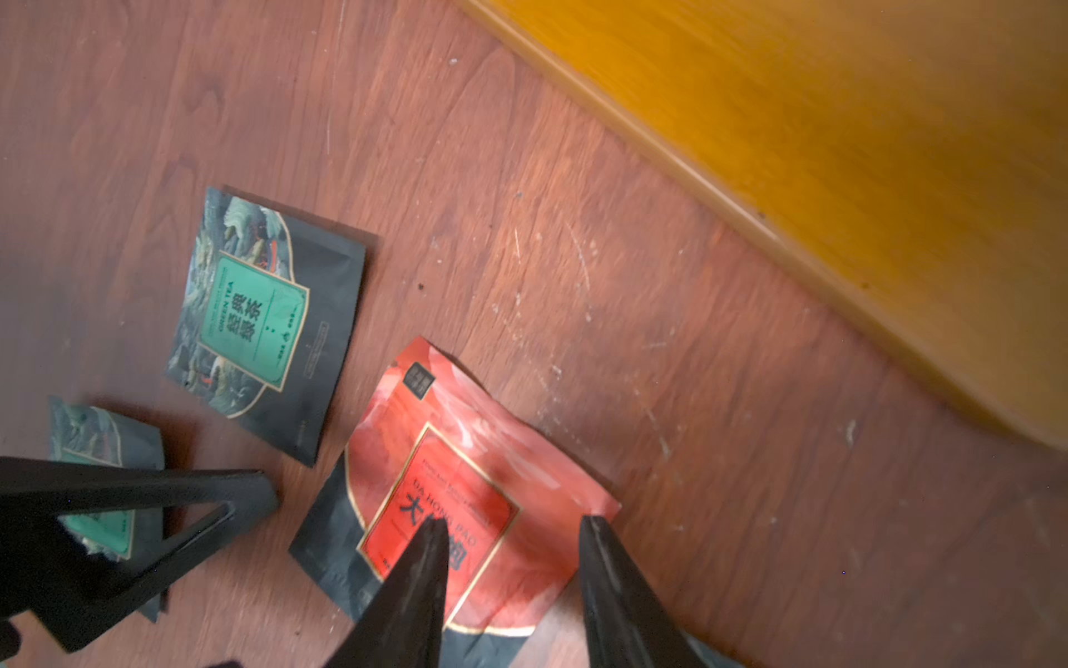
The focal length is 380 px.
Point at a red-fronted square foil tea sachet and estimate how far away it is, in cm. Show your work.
Position in the image: (443, 455)
Edge pixels: (346, 448), (554, 599)
Apparent size = sqrt((554 - 346)**2 + (599 - 448)**2) = 257 px
Real size ~ 8.2 cm
Depth = focal length * real size / apparent size = 380 * 8.2 / 257 = 12.1 cm
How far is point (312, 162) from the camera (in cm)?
14.0
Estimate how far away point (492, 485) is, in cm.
11.5
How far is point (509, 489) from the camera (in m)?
0.114
